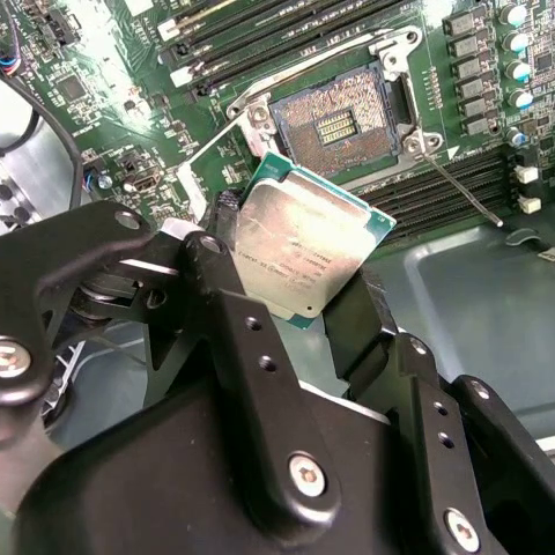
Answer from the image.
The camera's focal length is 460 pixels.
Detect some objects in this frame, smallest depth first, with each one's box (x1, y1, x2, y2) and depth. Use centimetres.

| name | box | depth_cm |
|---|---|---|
| black cable | [1, 0, 21, 58] | 21.2 |
| black RAM slot | [172, 0, 295, 49] | 21.8 |
| black RAM slot | [192, 0, 350, 65] | 22.3 |
| metal CPU socket | [271, 65, 399, 177] | 24.3 |
| black RAM slot | [361, 149, 508, 205] | 25.6 |
| black RAM slot | [367, 166, 504, 204] | 26.5 |
| black RAM slot | [372, 170, 503, 208] | 26.6 |
| black RAM slot | [377, 183, 505, 221] | 27.0 |
| black RAM slot | [399, 192, 504, 234] | 27.3 |
| black RAM slot | [384, 199, 505, 245] | 27.7 |

